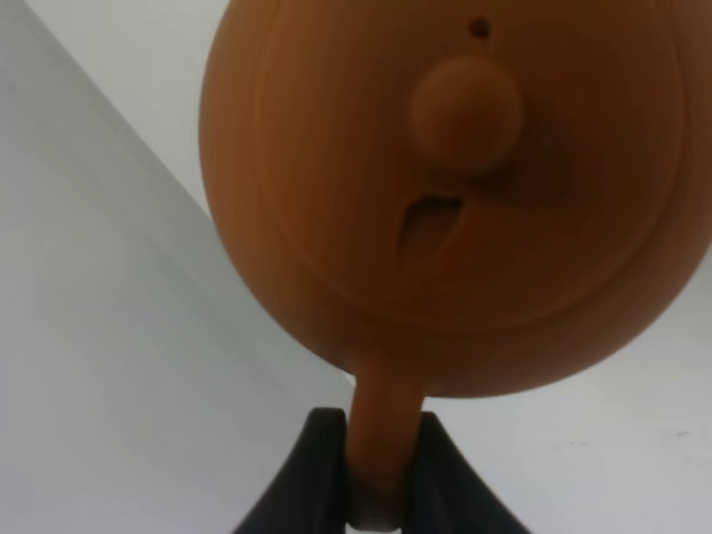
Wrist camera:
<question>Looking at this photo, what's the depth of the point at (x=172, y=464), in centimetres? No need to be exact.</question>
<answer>That's 38 centimetres.</answer>
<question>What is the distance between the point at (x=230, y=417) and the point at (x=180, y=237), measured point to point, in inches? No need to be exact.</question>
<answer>About 4 inches apart.</answer>
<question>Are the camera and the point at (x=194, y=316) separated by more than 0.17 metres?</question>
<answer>Yes.</answer>
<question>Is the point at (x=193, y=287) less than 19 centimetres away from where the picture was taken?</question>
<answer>No.</answer>
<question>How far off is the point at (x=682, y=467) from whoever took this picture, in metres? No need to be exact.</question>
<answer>0.26 metres.</answer>
